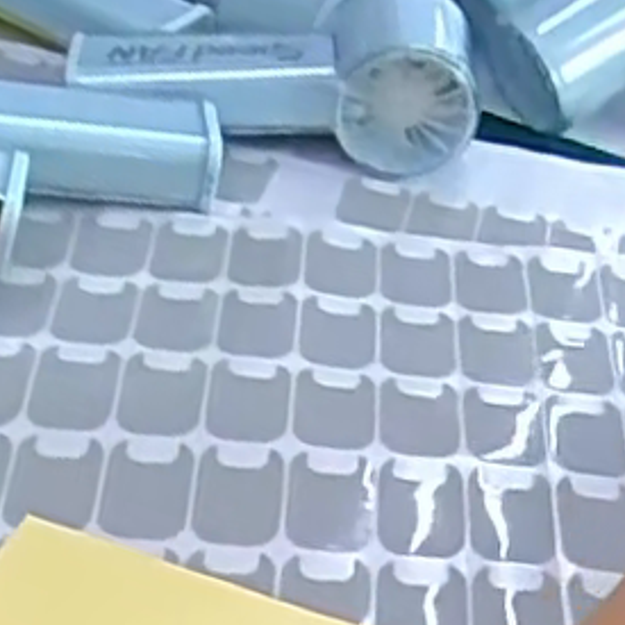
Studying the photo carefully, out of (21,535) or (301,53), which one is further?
(301,53)

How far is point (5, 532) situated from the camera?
0.386m

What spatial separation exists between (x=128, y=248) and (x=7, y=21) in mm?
173

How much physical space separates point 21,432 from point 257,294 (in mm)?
98

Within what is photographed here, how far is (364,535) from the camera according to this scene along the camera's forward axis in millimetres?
388

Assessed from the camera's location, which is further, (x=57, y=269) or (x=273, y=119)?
(x=273, y=119)

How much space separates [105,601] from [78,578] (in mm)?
11

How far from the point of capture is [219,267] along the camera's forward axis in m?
0.478

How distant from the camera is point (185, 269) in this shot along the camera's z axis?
1.562ft

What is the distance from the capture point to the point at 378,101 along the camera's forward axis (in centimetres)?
52.3

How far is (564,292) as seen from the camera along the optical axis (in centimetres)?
48.3

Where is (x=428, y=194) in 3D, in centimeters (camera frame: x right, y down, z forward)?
(4.4, -4.5, 52.9)

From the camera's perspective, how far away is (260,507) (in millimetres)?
395

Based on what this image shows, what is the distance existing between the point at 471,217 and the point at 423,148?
0.104ft

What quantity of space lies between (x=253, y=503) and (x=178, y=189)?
0.141m

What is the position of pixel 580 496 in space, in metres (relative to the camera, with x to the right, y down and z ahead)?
(0.080, 0.055, 0.408)

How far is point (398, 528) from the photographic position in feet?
1.273

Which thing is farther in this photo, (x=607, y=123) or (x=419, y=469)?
(x=607, y=123)

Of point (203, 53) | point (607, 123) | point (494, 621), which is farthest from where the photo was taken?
point (607, 123)

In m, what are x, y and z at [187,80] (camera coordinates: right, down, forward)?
(-0.046, -0.086, 0.520)

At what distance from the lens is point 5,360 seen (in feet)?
1.409

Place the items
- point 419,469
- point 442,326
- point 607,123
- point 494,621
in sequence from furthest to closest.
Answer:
point 607,123
point 442,326
point 419,469
point 494,621

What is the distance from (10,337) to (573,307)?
189mm
